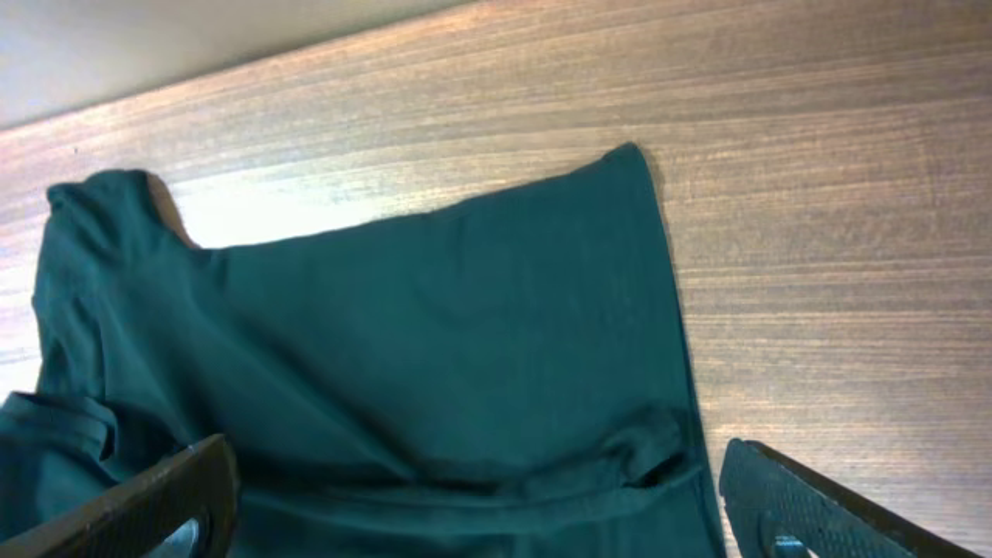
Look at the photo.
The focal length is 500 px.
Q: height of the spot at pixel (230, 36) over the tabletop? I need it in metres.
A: 0.030
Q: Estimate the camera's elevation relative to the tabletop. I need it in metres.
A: 0.328
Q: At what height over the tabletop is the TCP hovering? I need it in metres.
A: 0.233
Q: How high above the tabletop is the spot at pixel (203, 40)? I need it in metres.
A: 0.034
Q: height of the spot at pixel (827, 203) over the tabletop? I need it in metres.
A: 0.000
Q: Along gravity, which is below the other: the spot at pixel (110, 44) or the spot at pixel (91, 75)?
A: spot at pixel (91, 75)
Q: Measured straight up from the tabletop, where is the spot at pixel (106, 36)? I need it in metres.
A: 0.066
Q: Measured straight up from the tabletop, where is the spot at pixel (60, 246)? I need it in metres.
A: 0.016
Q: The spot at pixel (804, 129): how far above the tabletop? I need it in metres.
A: 0.000
